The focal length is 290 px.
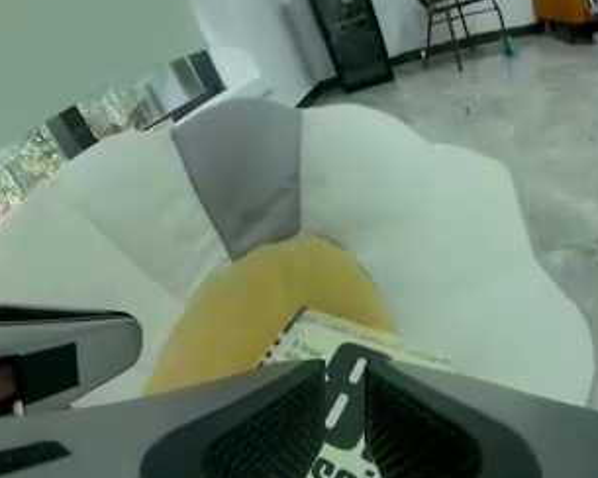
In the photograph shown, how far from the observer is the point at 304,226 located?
1.607ft

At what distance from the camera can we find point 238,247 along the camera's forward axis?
0.52 meters

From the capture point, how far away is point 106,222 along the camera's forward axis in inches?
17.92

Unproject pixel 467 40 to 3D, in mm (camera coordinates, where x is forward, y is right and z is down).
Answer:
(1817, 1323, -1599)

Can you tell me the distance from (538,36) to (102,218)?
284.0 cm

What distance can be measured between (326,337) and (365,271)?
0.349 feet

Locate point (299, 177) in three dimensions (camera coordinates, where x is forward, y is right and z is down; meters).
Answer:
(0.505, -0.001, -0.107)

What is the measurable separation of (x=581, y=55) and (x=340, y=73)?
1569 millimetres

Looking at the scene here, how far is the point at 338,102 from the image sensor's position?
1.89m

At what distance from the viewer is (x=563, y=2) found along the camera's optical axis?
1.05 meters

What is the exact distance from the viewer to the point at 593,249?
1.314ft

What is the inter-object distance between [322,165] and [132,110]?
123.6 cm

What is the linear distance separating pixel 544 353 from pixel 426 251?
0.505ft

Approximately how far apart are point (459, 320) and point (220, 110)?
0.53 meters

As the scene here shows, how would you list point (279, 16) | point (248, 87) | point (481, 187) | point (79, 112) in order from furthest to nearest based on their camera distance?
point (279, 16), point (248, 87), point (79, 112), point (481, 187)

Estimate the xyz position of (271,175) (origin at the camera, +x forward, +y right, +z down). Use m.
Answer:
(0.504, -0.049, -0.110)

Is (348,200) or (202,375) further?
(348,200)

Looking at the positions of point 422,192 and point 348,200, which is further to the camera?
point 348,200

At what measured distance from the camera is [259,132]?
51.8 centimetres

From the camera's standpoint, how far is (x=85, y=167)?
1.545ft

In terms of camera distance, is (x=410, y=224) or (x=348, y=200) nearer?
(x=410, y=224)

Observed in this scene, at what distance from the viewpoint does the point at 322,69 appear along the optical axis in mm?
2264

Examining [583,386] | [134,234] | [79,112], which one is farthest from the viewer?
[79,112]
